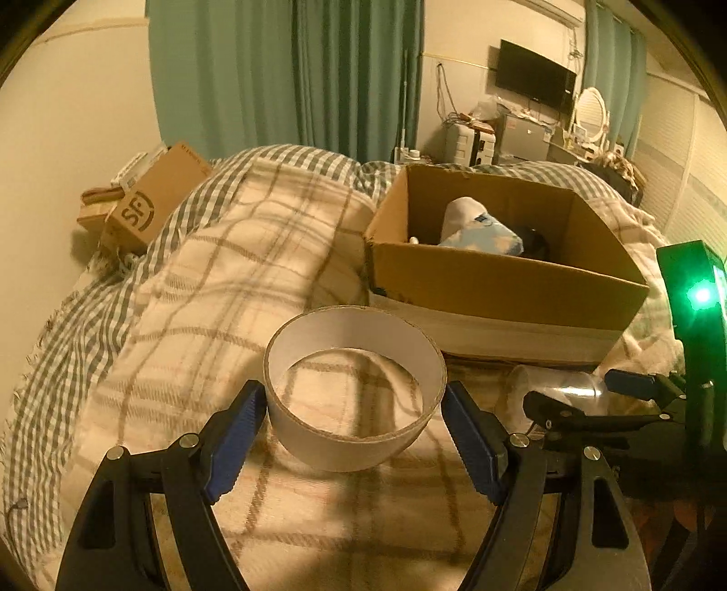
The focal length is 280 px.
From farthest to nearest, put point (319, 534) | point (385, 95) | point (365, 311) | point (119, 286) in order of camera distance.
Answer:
point (385, 95)
point (119, 286)
point (365, 311)
point (319, 534)

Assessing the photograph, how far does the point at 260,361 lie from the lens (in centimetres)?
14.8

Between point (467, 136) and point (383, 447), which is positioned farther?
point (467, 136)

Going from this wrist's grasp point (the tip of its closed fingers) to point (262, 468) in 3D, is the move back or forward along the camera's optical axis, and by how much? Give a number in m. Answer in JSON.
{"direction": "back", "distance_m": 0.024}

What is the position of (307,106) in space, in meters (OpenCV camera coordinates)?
(-0.340, -1.548, 1.687)

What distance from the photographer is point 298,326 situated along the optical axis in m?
0.140

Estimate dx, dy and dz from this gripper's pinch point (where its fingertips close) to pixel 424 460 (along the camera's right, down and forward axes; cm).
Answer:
(3.8, 4.4, 0.0)

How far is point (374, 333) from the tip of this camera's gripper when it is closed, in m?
0.034

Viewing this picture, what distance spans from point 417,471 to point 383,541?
44mm

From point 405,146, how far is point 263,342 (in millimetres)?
2281

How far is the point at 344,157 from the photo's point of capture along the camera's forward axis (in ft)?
1.501

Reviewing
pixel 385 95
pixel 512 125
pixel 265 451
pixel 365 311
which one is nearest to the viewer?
pixel 265 451

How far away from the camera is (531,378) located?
182 mm

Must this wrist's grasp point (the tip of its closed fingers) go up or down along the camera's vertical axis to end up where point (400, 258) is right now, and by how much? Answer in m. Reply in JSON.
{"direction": "up", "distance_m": 0.066}

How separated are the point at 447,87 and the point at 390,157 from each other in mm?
777

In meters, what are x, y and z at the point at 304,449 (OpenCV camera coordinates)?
(-0.019, 0.053, 0.097)

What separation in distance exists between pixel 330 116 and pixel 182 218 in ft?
6.695

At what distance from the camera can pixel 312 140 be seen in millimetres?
1912

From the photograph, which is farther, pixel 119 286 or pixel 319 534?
pixel 119 286

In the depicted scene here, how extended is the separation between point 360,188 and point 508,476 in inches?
15.36

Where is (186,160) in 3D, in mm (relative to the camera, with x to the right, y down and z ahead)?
(-279, -252, 357)

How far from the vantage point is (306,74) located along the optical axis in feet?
4.898

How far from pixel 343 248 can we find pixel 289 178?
0.120 metres

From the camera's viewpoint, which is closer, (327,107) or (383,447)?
(383,447)

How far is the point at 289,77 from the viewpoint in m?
1.423

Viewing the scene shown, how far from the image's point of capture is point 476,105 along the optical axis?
1.554 metres

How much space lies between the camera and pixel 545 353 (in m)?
0.175
